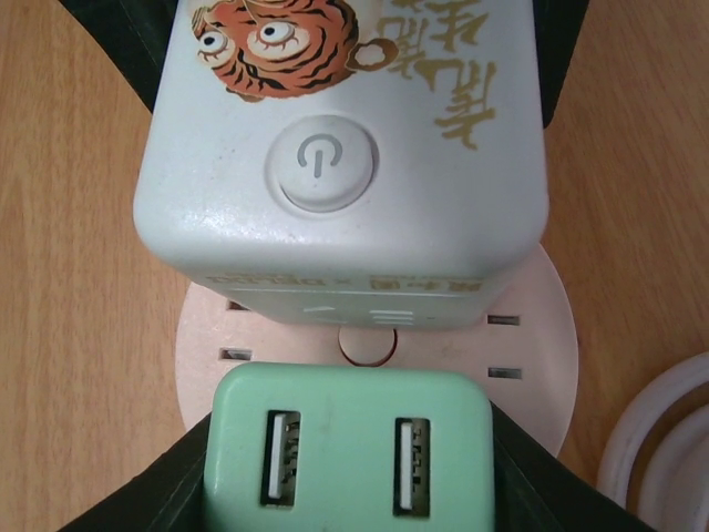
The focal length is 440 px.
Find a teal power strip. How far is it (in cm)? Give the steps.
Position in the image: (318, 448)
Opposite edges: (208, 447), (492, 447)
Size in the image = 492 − 208 = 284 px
Actual size ≈ 4.1 cm
Depth = focal length × actual size / size in the image = 440 × 4.1 / 284 = 6.4 cm
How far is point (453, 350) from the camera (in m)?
0.122
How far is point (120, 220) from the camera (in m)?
0.158
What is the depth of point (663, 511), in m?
0.115
